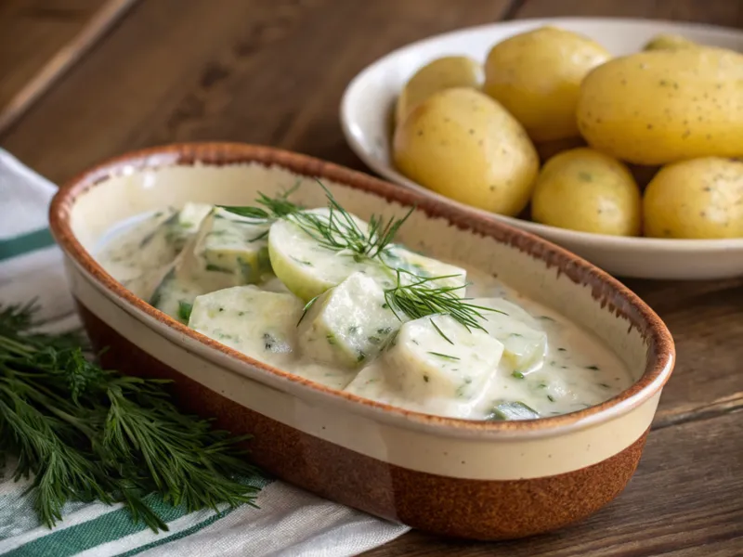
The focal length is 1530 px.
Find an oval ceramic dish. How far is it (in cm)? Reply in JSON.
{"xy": [347, 422], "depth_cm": 47.3}
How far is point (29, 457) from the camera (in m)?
0.522
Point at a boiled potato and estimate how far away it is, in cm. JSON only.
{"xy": [467, 151], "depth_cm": 62.4}
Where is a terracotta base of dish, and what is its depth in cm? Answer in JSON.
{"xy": [380, 475], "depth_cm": 48.0}
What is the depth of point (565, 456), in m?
0.464
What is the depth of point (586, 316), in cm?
54.1
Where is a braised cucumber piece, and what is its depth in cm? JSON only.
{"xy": [440, 360], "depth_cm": 48.0}
